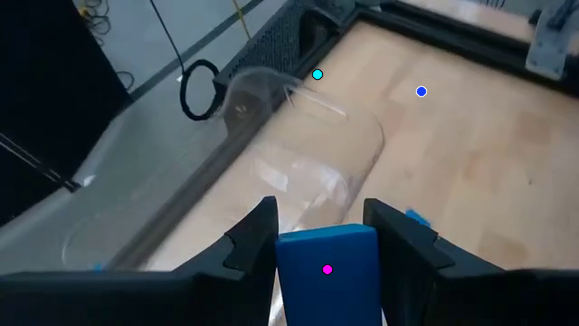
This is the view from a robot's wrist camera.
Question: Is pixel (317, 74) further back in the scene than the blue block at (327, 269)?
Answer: Yes.

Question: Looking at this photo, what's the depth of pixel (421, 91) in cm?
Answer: 44.4 cm.

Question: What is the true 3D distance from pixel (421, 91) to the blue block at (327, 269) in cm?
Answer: 43.0 cm.

